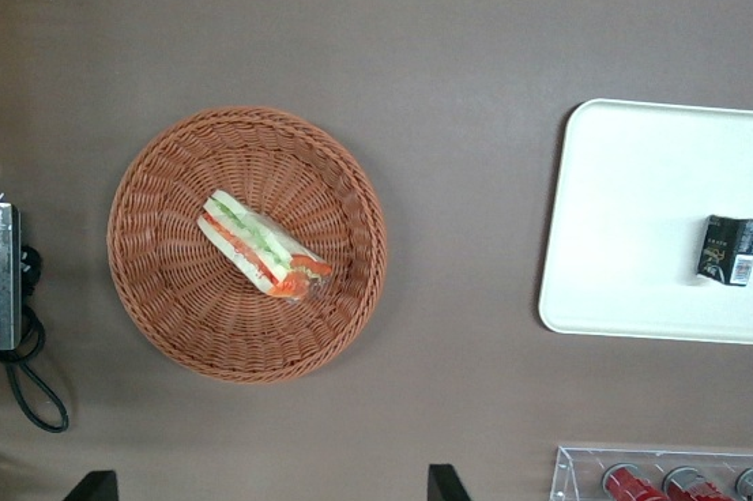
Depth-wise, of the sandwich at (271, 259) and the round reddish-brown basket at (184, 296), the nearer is the sandwich.
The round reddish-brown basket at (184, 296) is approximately 29.3 centimeters in width.
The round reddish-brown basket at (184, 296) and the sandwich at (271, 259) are 16.8 centimeters apart.
